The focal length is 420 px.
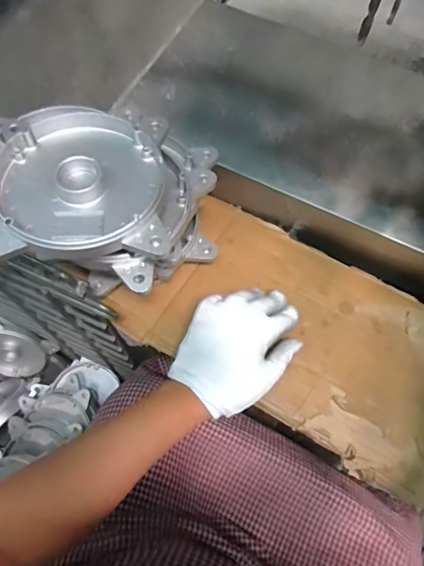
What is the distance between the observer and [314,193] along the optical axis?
1.581ft

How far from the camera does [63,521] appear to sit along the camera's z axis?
333mm

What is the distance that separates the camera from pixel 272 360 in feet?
1.384

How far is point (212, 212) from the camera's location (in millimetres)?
531

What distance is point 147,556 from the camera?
17.05 inches

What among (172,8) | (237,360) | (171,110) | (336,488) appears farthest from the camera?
(172,8)

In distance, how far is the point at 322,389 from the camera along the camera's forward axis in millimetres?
434

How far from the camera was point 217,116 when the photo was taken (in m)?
0.521

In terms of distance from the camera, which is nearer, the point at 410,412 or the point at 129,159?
the point at 129,159

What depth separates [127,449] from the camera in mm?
370

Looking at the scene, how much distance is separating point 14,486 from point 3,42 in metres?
0.402

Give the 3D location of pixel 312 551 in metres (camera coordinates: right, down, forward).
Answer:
(0.130, 0.349, 0.530)

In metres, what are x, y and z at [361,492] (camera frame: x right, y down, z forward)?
(0.214, 0.301, 0.591)

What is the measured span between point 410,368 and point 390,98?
337 mm

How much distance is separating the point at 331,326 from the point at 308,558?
1.019ft

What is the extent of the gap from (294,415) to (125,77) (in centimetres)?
52.2

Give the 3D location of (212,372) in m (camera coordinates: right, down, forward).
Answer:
(0.001, 0.088, 0.403)

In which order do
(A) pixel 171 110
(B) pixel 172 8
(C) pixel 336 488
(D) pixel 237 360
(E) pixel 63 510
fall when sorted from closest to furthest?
(E) pixel 63 510 → (D) pixel 237 360 → (A) pixel 171 110 → (C) pixel 336 488 → (B) pixel 172 8

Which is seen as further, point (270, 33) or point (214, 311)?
point (270, 33)

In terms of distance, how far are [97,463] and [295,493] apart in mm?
337

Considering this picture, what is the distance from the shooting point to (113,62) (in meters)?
0.587

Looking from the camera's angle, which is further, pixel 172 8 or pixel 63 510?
pixel 172 8

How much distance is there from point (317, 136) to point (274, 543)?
0.521 metres
